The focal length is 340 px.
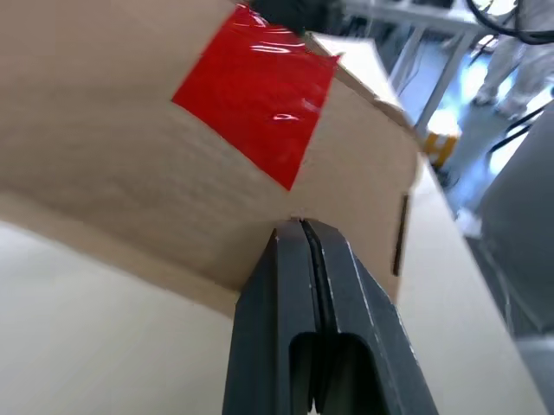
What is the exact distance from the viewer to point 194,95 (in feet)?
0.347

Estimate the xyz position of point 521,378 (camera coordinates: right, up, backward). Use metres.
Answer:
(0.131, -0.091, -0.180)

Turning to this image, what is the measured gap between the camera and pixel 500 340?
0.195m

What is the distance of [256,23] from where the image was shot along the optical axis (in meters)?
0.138

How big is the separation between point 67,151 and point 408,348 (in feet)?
0.273

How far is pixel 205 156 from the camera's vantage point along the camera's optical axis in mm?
98

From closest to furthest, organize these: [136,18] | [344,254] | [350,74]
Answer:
1. [344,254]
2. [136,18]
3. [350,74]

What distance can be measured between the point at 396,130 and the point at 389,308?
0.372 feet

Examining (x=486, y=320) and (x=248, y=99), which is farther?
(x=486, y=320)

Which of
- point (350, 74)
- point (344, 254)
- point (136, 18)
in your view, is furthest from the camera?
point (350, 74)

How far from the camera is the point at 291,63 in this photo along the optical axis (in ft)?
0.439

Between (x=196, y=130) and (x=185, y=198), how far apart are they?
0.90 inches

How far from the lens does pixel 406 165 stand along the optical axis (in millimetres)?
151

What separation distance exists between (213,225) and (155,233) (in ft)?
0.052

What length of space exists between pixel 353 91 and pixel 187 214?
3.97 inches

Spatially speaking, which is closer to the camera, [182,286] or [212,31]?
[182,286]

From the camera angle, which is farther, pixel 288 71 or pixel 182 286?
pixel 288 71

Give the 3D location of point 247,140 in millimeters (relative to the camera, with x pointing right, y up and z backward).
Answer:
(-10, 22, -109)

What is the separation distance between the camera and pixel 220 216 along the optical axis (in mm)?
95

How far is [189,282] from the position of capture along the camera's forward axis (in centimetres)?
8.2

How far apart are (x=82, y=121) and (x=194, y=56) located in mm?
46

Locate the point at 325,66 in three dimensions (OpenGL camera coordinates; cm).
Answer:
(2.0, 6.1, -14.4)

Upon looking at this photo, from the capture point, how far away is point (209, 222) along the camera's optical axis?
0.093m
